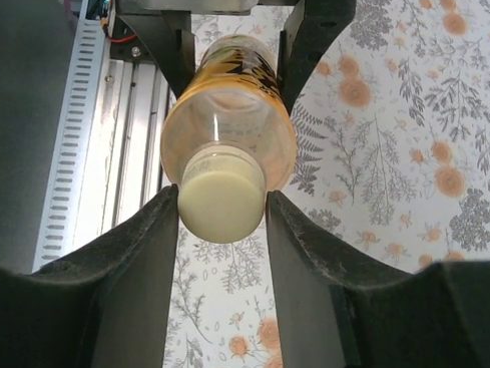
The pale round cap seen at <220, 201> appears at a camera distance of 0.133 metres.
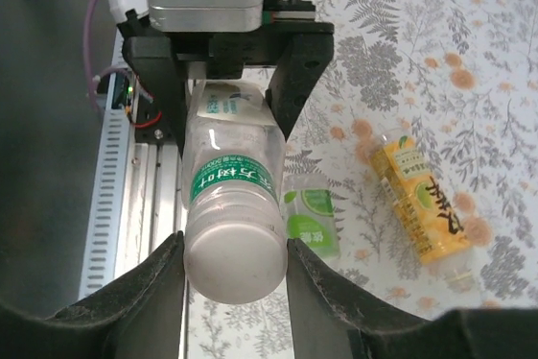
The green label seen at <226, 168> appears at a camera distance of 0.165 metres.
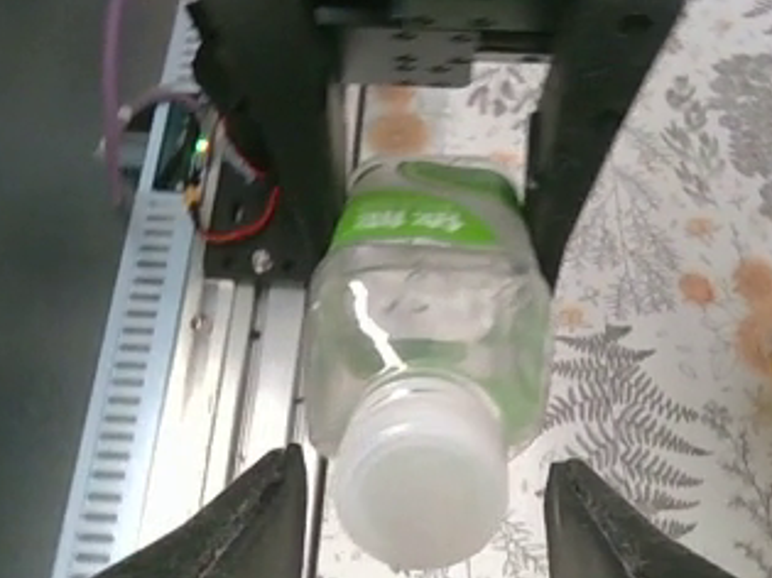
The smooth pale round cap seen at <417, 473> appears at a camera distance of 0.174 metres.
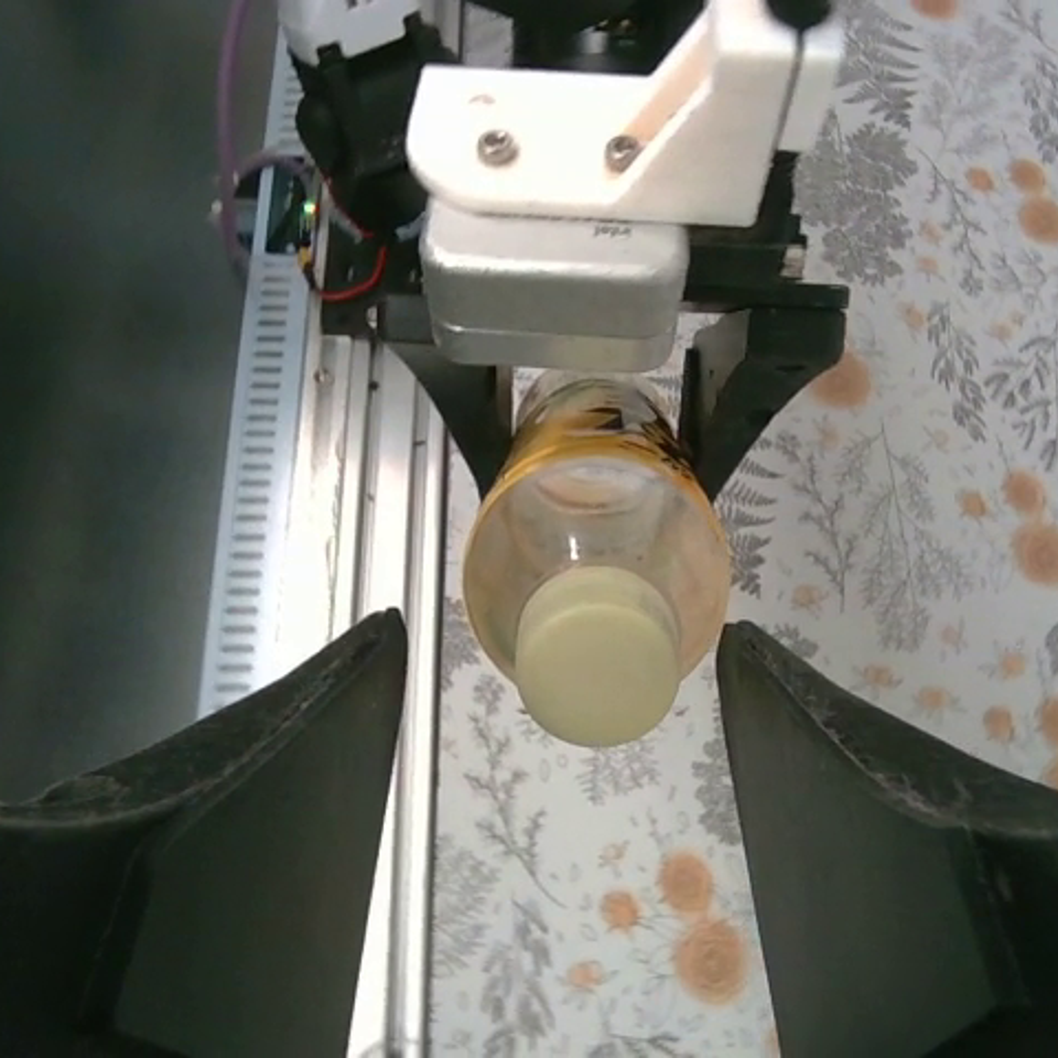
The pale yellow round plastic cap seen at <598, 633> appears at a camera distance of 0.152 metres.
